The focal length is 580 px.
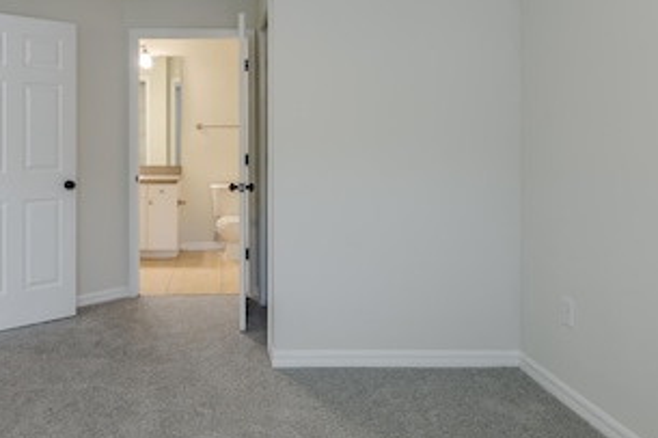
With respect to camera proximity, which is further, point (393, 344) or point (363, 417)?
point (393, 344)

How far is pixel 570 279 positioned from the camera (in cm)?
280

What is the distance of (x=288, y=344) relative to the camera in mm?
3186

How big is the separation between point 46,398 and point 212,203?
417 centimetres

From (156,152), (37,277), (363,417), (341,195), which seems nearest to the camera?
(363,417)

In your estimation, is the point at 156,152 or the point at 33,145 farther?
the point at 156,152

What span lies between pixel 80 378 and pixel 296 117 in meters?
1.74

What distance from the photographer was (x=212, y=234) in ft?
22.4

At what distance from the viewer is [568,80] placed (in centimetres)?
271

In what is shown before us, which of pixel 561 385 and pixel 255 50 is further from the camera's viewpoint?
pixel 255 50

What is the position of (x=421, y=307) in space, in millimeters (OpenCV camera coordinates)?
(478, 464, 3229)

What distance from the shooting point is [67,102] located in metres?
3.79

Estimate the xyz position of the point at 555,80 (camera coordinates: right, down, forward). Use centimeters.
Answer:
(105, -66, 282)

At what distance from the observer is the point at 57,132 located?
377 centimetres

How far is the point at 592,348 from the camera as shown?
2.66 m

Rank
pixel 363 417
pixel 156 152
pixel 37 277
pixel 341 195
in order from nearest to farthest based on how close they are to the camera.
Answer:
pixel 363 417, pixel 341 195, pixel 37 277, pixel 156 152

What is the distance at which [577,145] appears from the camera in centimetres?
269

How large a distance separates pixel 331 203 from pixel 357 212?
145 mm

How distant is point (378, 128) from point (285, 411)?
148 centimetres

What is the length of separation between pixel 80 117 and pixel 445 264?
2762 mm

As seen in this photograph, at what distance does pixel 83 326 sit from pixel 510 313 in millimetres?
2623

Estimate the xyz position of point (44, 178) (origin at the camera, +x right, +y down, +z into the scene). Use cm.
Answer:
(-191, -28, 373)

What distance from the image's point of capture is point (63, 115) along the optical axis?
12.4 ft
